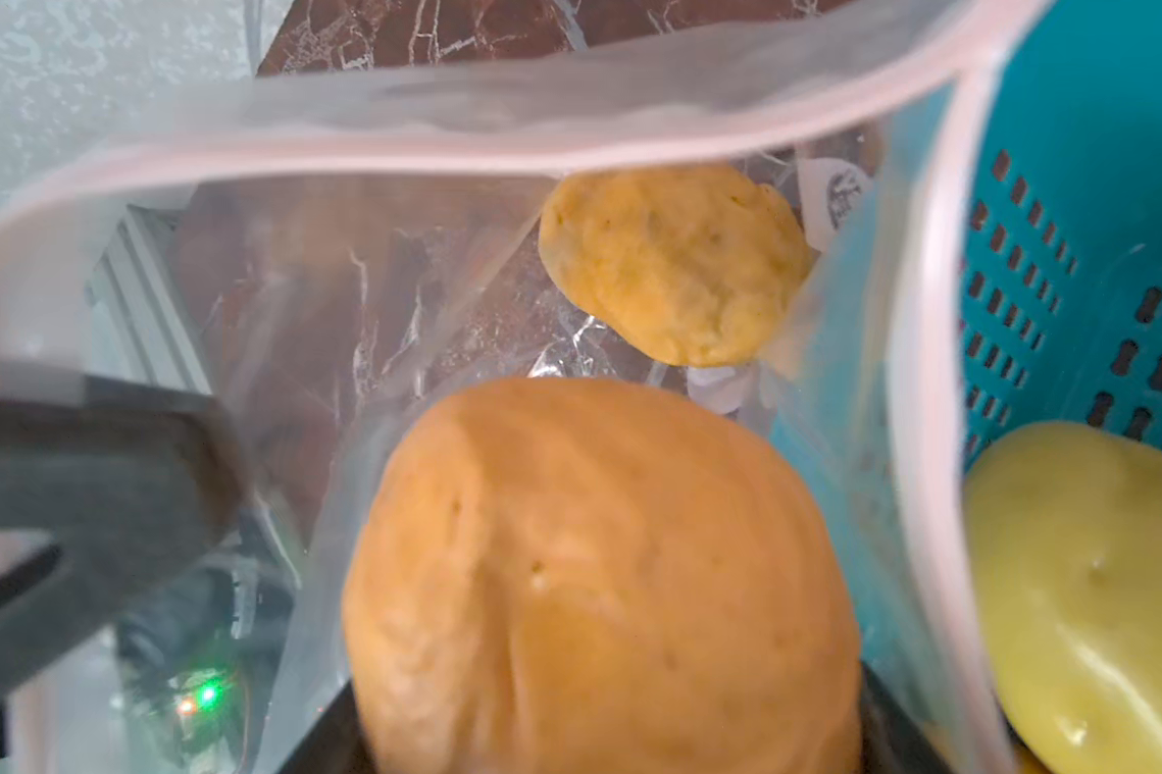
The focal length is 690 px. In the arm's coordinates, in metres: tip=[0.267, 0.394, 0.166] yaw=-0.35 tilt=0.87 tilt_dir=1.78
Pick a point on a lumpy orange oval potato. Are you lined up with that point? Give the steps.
Lumpy orange oval potato: pixel (600, 616)
Spot straight below the gripper: (612, 684)
Error right in the picture ~ 0.016 m
Error up in the picture ~ 0.014 m
Picture right, in the arm's axes = (cos(yaw), sin(yaw)) = (cos(-0.35), sin(-0.35)) = (0.939, -0.343)
Picture up, in the arm's axes = (-sin(yaw), cos(yaw)) = (0.343, 0.939)
Move = error right * picture right + error up * picture up = 0.016 * (0.939, -0.343) + 0.014 * (0.343, 0.939) = (0.020, 0.008) m
New position = tip + move = (0.267, 0.394) + (0.020, 0.008) = (0.287, 0.402) m
Length of the move = sqrt(0.020**2 + 0.008**2) = 0.022 m
Lined up (within 0.02 m)? 0.022 >= 0.02, so no
